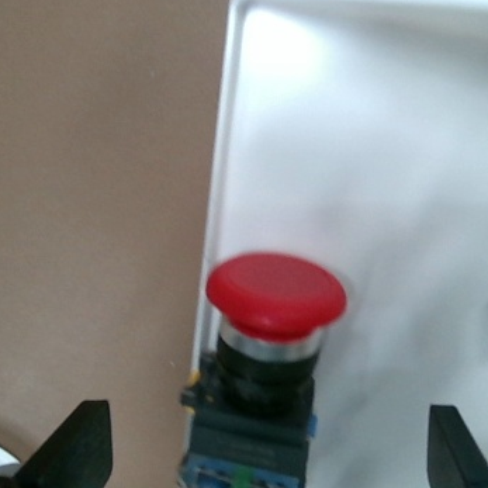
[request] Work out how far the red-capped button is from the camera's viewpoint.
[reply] about 20.1 centimeters
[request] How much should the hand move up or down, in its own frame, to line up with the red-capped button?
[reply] 2.7 centimeters up
